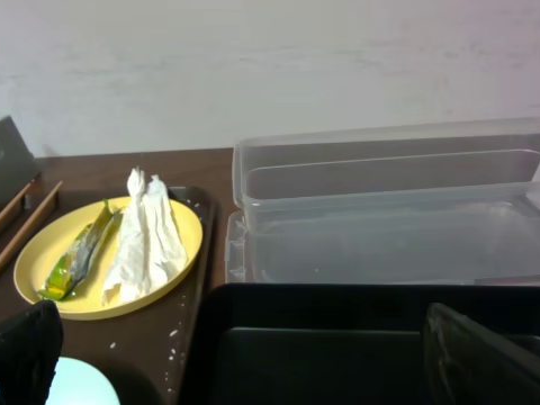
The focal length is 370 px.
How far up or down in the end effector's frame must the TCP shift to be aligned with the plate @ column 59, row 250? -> down: 5.4in
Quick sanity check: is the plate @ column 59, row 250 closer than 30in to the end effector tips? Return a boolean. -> true
